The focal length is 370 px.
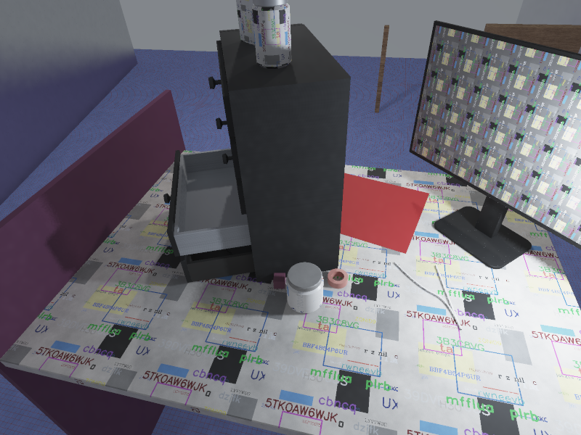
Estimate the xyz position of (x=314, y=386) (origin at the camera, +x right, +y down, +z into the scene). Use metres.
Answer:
(0.048, 0.345, 0.757)

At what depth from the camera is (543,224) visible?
892 millimetres

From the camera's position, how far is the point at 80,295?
961 millimetres

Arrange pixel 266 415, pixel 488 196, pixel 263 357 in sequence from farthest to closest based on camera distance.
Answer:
pixel 488 196, pixel 263 357, pixel 266 415

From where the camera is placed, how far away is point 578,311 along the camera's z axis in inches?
34.20

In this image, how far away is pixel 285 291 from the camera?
0.95 metres

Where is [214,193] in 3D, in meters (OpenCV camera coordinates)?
(-0.220, -0.069, 1.080)

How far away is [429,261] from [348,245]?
220mm

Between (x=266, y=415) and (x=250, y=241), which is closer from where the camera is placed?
(x=266, y=415)

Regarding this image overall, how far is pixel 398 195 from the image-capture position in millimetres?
1234

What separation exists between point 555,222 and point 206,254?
34.21 inches

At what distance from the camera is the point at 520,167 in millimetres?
889

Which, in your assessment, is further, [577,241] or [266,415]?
[577,241]

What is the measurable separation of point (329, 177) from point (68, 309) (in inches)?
28.46

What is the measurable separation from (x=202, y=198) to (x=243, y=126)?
1.399 ft

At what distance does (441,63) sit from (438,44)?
47 millimetres

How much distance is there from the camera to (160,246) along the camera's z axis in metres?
1.09

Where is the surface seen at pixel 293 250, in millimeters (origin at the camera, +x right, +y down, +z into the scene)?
(8, 82, 921)

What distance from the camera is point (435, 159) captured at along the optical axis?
110.8cm

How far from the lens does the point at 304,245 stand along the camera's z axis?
3.007ft

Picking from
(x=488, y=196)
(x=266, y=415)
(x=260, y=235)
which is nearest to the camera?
(x=266, y=415)

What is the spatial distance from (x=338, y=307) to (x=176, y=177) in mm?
546
